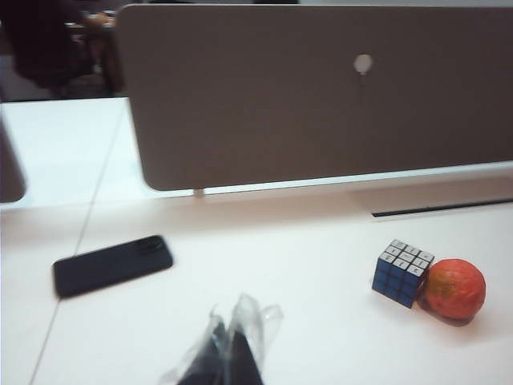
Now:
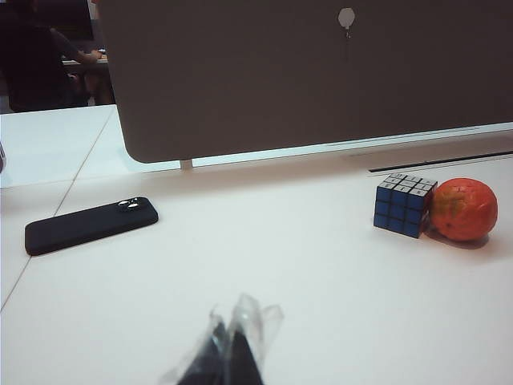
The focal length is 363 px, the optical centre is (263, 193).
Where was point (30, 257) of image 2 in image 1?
[59, 300]
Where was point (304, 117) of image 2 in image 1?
[315, 154]
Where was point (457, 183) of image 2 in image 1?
[451, 266]
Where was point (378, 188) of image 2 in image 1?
[379, 259]
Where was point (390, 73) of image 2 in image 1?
[402, 117]
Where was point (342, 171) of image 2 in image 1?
[347, 212]
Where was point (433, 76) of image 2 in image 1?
[443, 120]
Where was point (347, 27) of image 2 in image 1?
[363, 73]
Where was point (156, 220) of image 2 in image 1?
[171, 264]
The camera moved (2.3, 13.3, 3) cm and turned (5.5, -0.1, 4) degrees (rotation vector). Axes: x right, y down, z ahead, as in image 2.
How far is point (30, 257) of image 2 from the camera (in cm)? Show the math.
In image 1: (59, 300)
Lens distortion: small
Without the rotation = (59, 300) rotated by (-5.5, 0.1, -4) degrees = (62, 354)
Disparity in y = 354 - 257 = 97 px
Pixels from centre = 354 - 193 = 161 px
Depth = (focal length * move down - pixels from centre * move ahead) / disparity = (363 * 13.3 - 161 * 3) / 97 = (4827.9 - 483) / 97 = 4344.9 / 97 = 44.8 cm
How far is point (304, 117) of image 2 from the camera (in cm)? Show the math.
In image 1: (315, 154)
Lens distortion: small
Without the rotation = (315, 154) rotated by (-5.5, 0.1, -4) degrees = (314, 185)
Disparity in y = 185 - 117 = 68 px
Pixels from centre = 185 - 193 = -8 px
Depth = (focal length * move down - pixels from centre * move ahead) / disparity = (363 * 13.3 - (-8) * 3) / 68 = (4827.9 - (-24)) / 68 = 4851.9 / 68 = 71.4 cm
